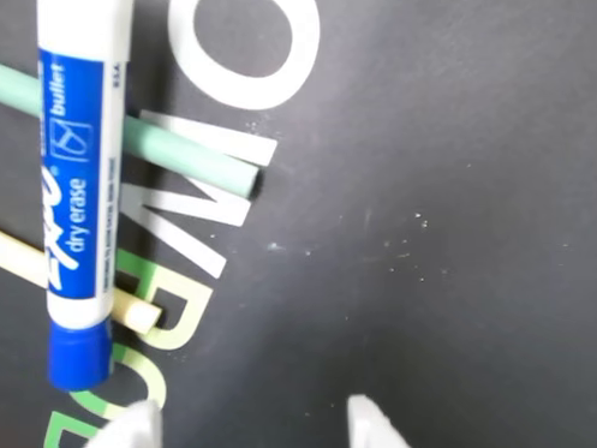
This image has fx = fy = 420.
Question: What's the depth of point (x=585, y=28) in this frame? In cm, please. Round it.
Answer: 10 centimetres

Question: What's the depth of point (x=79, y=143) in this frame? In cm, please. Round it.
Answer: 10 centimetres

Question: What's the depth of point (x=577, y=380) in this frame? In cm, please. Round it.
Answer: 14 centimetres

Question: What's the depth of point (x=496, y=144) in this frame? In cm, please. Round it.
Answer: 11 centimetres

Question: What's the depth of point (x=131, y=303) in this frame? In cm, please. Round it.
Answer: 14 centimetres

